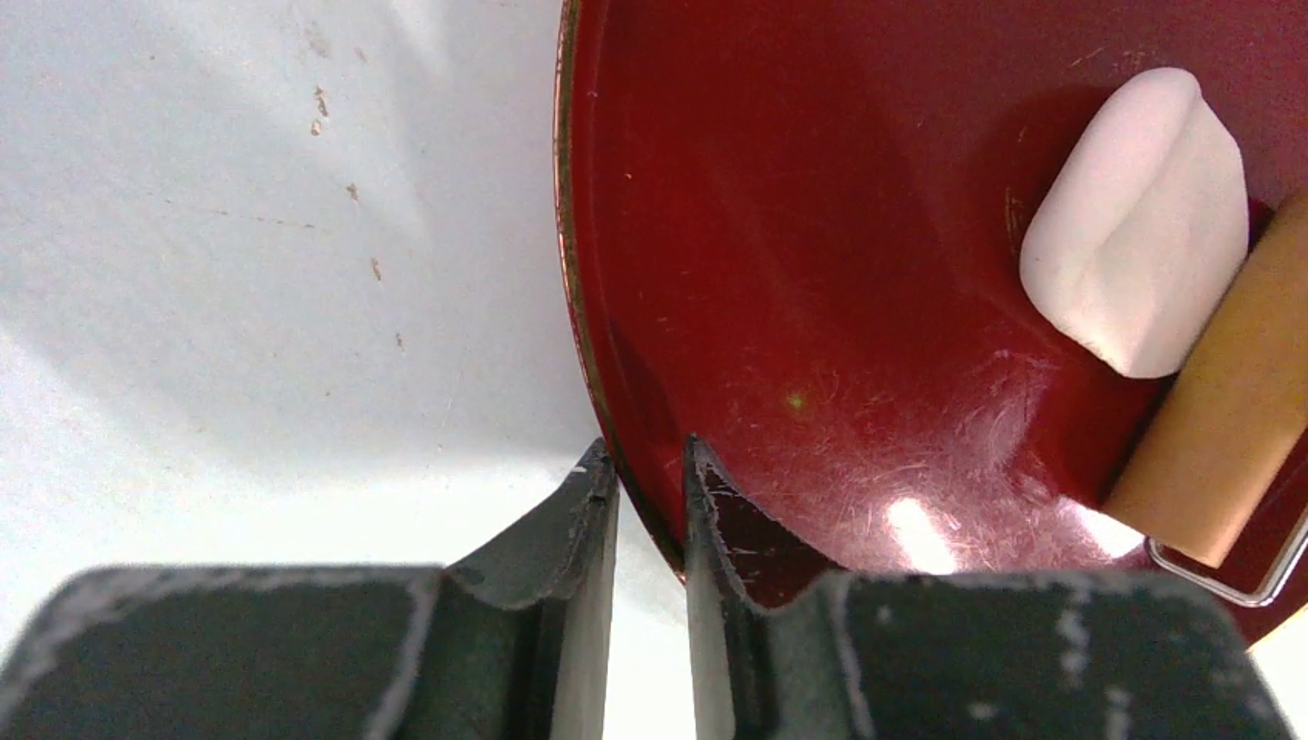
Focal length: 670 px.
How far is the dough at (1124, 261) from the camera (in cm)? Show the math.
Actual size ≈ 6.4 cm
Edges: (1076, 340), (1214, 116)
Size in the image = √((1214 − 1076)² + (340 − 116)²) = 263 px
Distance from the camera = focal length × actual size / size in the image = 670 × 6.4 / 263 = 16.3 cm
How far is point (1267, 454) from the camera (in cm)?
17.6
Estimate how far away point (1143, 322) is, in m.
0.178
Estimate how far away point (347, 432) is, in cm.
13.5
